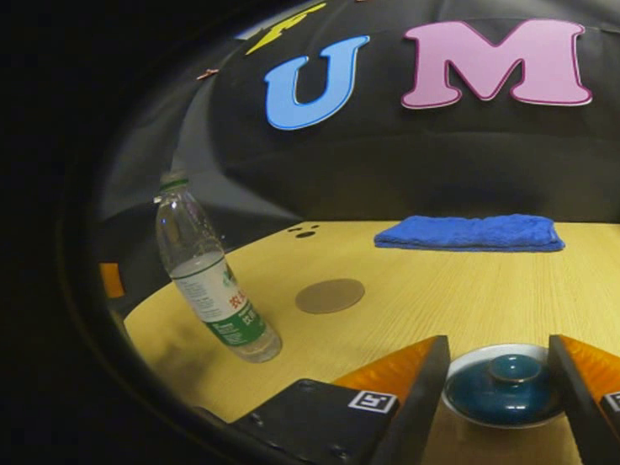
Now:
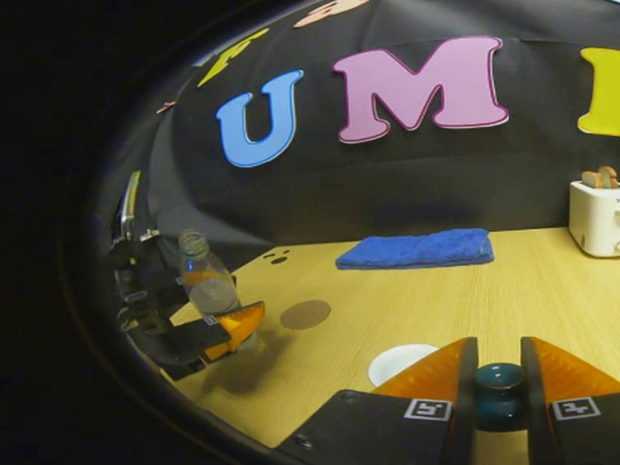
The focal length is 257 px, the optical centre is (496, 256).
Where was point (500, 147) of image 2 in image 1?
[577, 130]
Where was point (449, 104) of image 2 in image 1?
[530, 78]
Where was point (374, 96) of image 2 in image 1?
[448, 63]
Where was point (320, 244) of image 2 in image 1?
[355, 222]
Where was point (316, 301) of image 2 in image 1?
[347, 281]
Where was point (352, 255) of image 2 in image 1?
[394, 232]
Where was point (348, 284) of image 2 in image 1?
[389, 264]
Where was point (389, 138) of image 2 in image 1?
[459, 107]
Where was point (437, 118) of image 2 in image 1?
[515, 91]
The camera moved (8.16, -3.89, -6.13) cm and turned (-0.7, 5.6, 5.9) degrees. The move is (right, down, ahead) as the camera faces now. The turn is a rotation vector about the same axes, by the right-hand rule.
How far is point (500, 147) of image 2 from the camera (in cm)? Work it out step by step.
Same point in image 1: (577, 130)
Lens distortion: too large to triangulate
Estimated depth ≈ 51.5 cm
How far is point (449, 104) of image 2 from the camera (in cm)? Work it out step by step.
Same point in image 1: (530, 78)
Lens distortion: too large to triangulate
Estimated depth ≈ 43.0 cm
